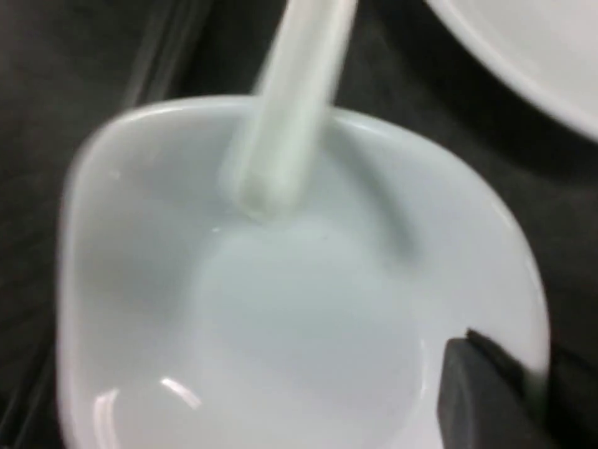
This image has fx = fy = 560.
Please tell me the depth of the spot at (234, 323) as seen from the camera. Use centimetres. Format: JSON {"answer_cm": 14.8}
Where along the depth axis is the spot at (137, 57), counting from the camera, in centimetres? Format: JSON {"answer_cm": 16.2}
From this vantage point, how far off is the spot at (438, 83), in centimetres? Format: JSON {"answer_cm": 15.5}
